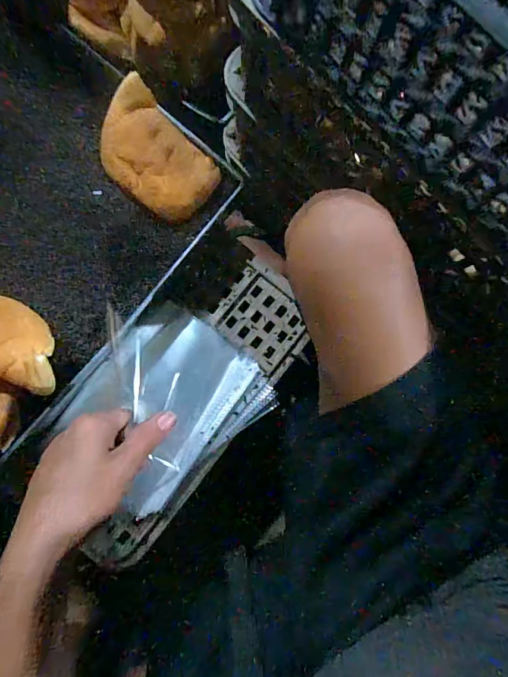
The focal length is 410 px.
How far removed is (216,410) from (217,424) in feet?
0.056

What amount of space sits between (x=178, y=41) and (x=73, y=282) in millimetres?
392

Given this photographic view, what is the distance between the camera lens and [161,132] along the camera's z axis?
17.67 inches

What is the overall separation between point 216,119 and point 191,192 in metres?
0.243

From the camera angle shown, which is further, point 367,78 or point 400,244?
point 367,78

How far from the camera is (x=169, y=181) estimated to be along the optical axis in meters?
0.466

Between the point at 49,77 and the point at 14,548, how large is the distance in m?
0.582

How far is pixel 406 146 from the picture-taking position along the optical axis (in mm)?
381

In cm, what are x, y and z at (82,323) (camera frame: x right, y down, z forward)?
(-19.6, -1.7, 46.4)

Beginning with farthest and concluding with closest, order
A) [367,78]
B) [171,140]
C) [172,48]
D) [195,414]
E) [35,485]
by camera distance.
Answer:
[172,48] → [195,414] → [171,140] → [367,78] → [35,485]

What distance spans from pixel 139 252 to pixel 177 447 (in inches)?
9.28

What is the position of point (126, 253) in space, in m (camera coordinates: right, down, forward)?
(-0.151, -0.101, 0.483)

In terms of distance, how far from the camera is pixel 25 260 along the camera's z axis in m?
0.443

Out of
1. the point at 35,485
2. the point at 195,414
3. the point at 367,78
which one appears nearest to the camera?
the point at 35,485

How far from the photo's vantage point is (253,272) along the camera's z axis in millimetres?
531

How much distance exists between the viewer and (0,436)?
0.410m

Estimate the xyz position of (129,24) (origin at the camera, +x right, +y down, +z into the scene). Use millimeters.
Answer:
(-179, -455, 589)

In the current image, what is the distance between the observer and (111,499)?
0.283 metres

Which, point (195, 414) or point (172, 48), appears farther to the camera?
point (172, 48)

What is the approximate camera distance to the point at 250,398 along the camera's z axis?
1.657 ft

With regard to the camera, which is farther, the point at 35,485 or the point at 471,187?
the point at 471,187

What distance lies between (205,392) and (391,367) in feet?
0.842

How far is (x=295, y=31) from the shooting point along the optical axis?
1.233ft
